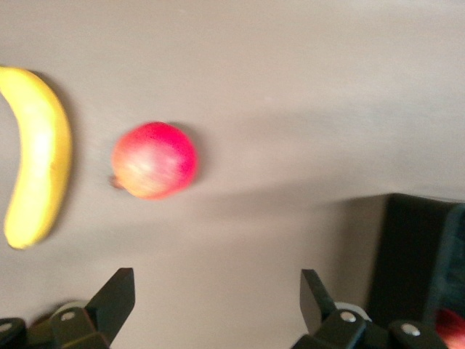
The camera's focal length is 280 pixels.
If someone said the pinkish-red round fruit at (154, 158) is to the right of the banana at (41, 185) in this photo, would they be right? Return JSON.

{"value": "yes"}

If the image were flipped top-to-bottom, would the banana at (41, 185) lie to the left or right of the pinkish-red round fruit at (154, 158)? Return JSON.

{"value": "left"}

